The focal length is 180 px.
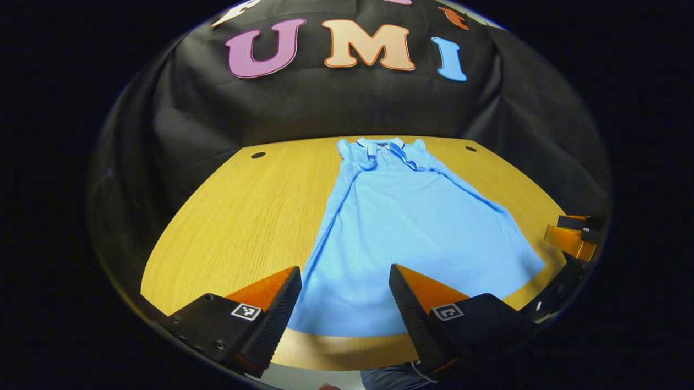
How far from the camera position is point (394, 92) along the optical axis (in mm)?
532

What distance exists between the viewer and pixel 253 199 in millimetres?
333

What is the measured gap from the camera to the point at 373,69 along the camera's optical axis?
46.4 cm

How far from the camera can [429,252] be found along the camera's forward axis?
215 millimetres

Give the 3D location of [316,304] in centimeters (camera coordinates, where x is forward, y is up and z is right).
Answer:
(16.4, -14.3, -3.6)

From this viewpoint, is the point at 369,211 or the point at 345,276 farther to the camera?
the point at 369,211

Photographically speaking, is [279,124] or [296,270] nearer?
[296,270]

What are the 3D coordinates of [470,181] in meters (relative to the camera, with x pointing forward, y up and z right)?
(0.364, 0.040, 0.313)

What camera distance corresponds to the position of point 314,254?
221 mm

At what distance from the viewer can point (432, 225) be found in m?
0.256

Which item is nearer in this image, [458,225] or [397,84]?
[458,225]

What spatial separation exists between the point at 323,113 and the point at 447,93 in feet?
1.733

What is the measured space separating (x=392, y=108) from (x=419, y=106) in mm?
120

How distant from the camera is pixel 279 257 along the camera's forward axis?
0.219 m

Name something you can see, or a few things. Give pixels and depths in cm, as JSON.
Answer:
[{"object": "wooden table", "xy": [243, 216], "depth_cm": 28.9}, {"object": "light blue polo shirt", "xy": [403, 221], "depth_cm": 26.8}]

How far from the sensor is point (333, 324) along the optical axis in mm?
141

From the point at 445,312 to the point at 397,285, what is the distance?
62 mm

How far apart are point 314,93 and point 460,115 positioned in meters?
0.639
